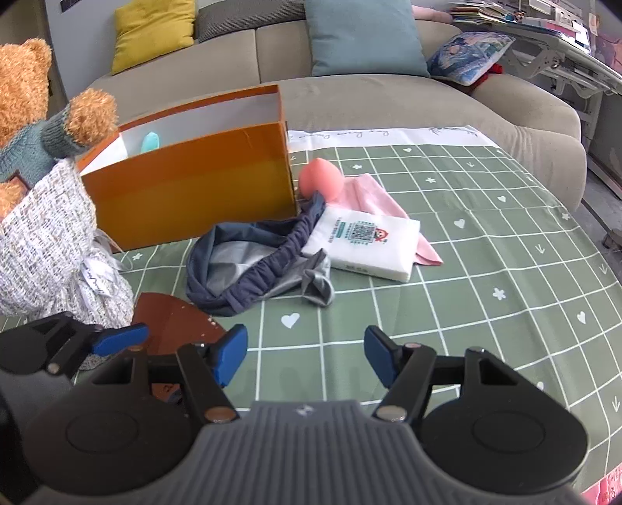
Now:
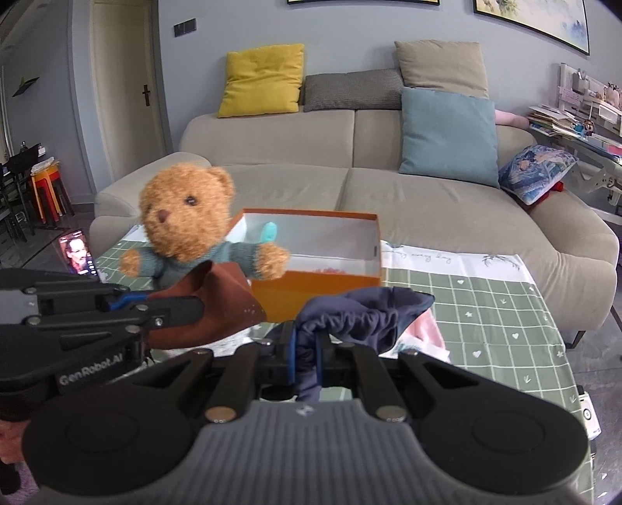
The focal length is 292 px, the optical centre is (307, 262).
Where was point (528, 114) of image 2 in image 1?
[449, 9]
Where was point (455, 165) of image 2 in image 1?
[375, 59]
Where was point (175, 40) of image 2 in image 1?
[63, 16]
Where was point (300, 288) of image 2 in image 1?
[170, 175]
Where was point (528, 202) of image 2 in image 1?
[466, 83]
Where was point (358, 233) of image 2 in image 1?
[258, 114]
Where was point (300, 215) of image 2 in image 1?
[182, 111]
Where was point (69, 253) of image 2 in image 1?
out of view
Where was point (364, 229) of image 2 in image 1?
[264, 107]
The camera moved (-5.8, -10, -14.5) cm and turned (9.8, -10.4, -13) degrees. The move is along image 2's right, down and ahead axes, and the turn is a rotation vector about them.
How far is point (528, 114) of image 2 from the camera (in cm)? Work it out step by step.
Match in image 1: (449, 9)
Lens distortion: too large to triangulate
Estimated depth ≈ 103.6 cm
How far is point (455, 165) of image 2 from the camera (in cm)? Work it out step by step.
Match in image 1: (375, 59)
Lens distortion: too large to triangulate
Estimated depth ≈ 100.3 cm
